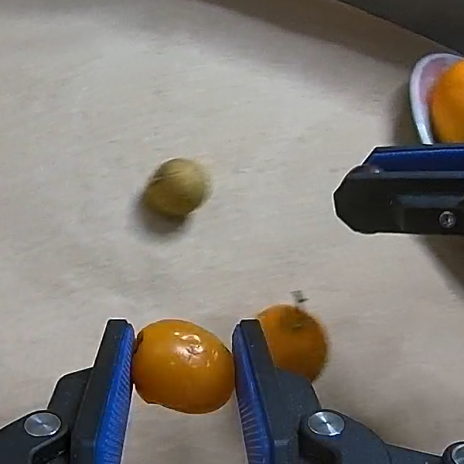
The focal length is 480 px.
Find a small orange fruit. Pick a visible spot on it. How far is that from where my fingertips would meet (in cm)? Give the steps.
Where the fingertips would meet: at (184, 337), depth ≈ 13.1 cm
Small orange fruit: at (182, 366), depth ≈ 10.7 cm
Ahead = object depth − fingertip depth = 10.7 − 13.1 = -2.4 cm
Right of the fingertips ≈ 0.0 cm
Down from the fingertips ≈ 0.1 cm
Straight-line distance = √(ahead² + right² + down²) = √((-2.4)² + 0.0² + 0.1²) = 2.4 cm
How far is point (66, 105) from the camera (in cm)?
22.3
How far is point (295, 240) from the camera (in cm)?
22.8
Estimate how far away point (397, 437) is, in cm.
19.4
